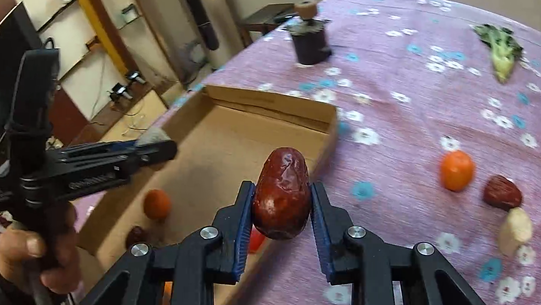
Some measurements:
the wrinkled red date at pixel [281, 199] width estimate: 1.0 inches
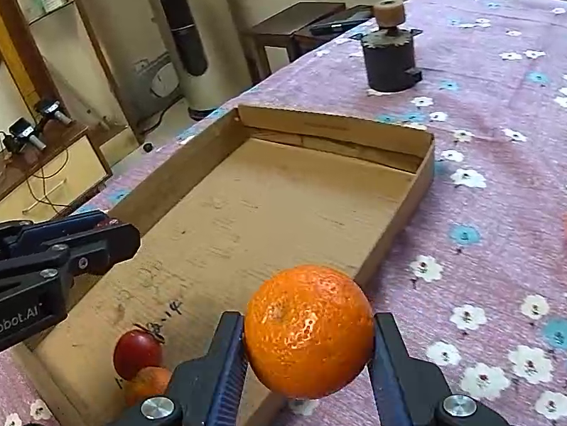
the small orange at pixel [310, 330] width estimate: 1.3 inches
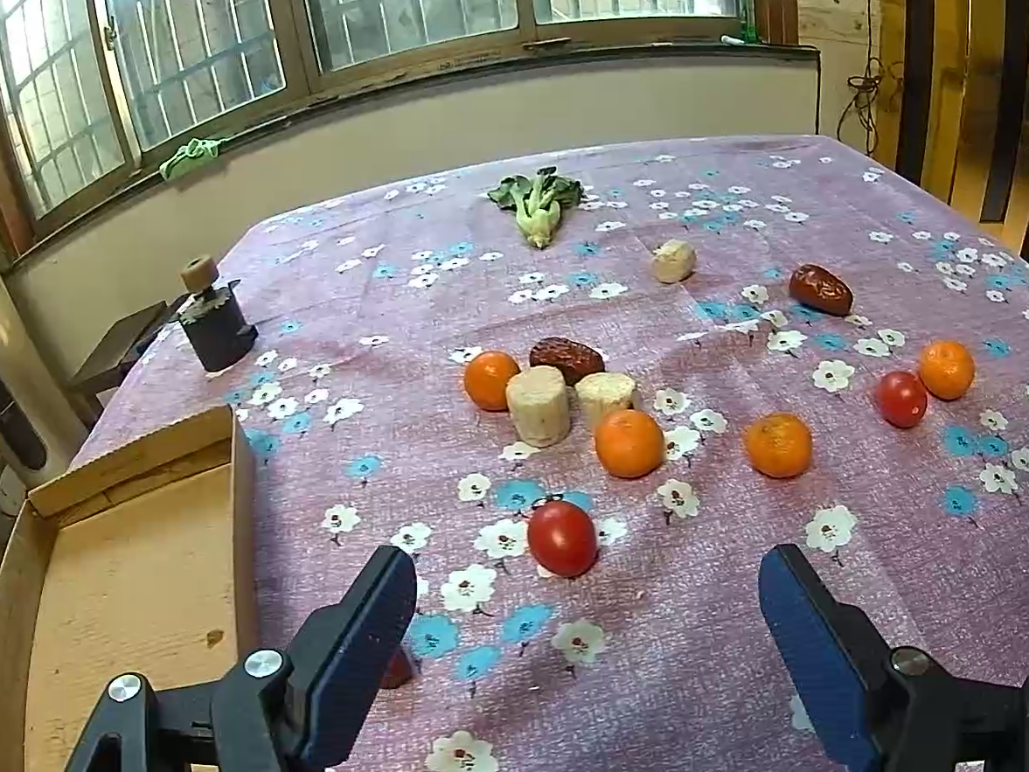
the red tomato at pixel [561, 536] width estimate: 1.1 inches
